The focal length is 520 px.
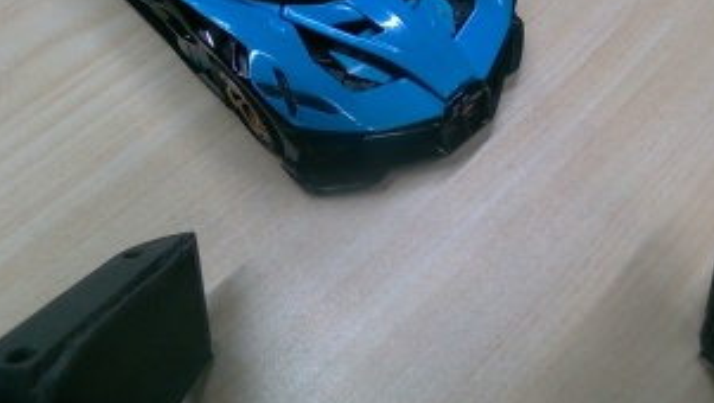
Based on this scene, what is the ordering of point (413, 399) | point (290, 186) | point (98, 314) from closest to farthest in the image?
point (98, 314)
point (413, 399)
point (290, 186)

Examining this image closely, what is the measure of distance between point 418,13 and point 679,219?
0.070 meters

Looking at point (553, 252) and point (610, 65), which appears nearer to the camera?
point (553, 252)

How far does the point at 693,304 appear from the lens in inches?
3.76

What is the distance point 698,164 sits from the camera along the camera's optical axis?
0.109 m

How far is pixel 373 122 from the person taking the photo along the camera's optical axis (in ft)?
0.326

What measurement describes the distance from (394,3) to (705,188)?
0.078 m

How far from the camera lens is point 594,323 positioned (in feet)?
0.314

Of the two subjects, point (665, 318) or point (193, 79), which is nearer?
point (665, 318)

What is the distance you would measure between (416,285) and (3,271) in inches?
3.30

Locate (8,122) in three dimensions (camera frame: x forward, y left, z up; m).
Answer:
(0.127, 0.081, 0.018)

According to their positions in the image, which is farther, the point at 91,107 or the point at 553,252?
the point at 91,107

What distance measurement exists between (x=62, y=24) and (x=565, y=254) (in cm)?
13.6

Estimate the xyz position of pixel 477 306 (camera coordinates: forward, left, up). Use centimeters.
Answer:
(9.9, -2.4, -2.1)

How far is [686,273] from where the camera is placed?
98 mm

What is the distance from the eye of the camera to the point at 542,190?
0.358 ft

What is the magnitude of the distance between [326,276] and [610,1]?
0.342 ft

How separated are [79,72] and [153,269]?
8.1 cm

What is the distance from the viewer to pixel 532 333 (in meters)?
0.096

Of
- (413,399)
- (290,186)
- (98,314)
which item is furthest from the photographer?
(290,186)

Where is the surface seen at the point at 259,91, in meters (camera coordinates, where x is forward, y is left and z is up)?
(0.098, 0.018, 0.020)

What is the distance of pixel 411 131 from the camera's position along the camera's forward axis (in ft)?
0.331

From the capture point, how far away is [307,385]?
0.312 ft
